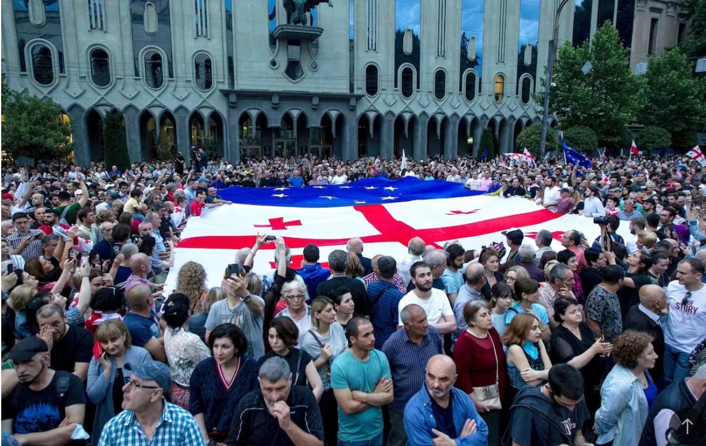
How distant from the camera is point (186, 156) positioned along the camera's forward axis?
95.5ft

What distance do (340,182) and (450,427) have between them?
1512 cm

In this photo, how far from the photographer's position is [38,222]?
7340 millimetres

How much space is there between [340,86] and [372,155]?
556cm

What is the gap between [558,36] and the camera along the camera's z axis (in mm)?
37750

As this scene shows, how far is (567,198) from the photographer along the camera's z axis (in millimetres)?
9867

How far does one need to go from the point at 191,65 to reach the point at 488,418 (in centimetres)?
2878

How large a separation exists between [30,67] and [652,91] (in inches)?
1572

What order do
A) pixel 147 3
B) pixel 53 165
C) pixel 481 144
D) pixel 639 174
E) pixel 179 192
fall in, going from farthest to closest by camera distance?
pixel 481 144
pixel 147 3
pixel 53 165
pixel 639 174
pixel 179 192

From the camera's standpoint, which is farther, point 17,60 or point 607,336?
point 17,60

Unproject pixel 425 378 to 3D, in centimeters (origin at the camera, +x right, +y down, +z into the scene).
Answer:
(50, 106, 331)

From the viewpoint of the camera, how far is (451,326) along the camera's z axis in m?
4.38

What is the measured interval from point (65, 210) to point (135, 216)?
1.55 metres

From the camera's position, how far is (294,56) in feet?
98.6

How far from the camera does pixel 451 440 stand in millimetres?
2980

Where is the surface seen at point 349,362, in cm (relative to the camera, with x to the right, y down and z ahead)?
(-2, 99, 347)

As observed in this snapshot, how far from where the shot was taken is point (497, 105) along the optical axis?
36.6 metres

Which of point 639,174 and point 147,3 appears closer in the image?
point 639,174

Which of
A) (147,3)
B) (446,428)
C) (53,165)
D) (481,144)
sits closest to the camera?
(446,428)

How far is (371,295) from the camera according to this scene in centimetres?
470

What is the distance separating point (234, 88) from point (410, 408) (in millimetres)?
28713

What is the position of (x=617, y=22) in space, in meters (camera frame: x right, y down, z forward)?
(21.71, -16.46, 39.78)

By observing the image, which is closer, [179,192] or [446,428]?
[446,428]
